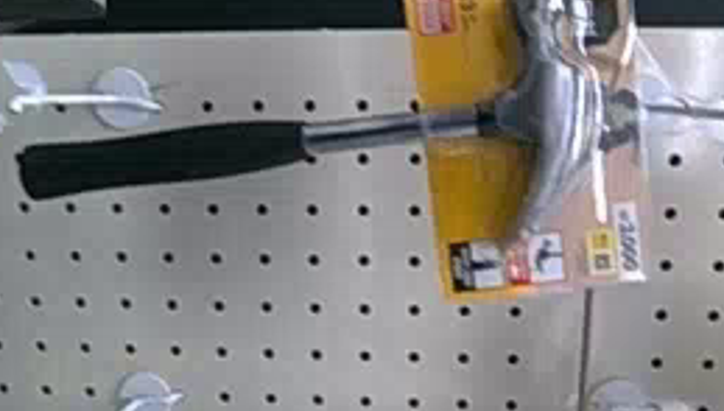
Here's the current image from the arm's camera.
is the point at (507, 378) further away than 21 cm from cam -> Yep.
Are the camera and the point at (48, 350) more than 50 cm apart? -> Nope.
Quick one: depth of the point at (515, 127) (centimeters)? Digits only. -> 23.9
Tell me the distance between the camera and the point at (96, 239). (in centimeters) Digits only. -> 37.1
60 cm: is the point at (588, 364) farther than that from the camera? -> Nope.
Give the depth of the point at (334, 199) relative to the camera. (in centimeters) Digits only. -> 35.0
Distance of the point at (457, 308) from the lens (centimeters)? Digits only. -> 34.9
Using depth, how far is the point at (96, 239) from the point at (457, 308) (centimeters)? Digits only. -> 21.9
